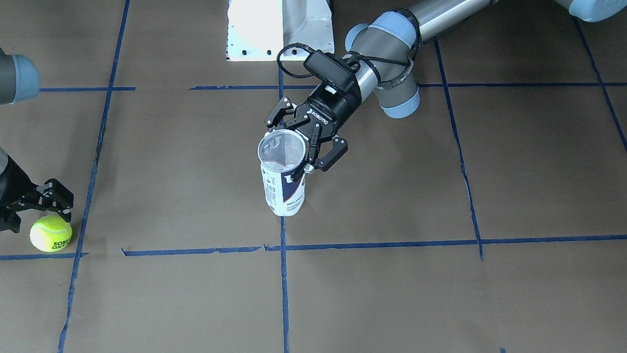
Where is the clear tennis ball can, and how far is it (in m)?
(281, 151), 0.739 m
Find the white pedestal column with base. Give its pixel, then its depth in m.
(267, 16), 1.004 m
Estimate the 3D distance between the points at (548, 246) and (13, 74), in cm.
102.9
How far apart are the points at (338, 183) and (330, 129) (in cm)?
23.0
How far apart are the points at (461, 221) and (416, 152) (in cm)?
18.1
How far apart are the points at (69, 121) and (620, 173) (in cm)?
123.8
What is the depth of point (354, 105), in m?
0.690
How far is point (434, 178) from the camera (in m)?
0.918
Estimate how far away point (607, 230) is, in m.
0.881
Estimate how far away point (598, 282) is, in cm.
83.6
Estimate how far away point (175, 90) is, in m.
0.979
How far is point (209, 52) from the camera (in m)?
1.025
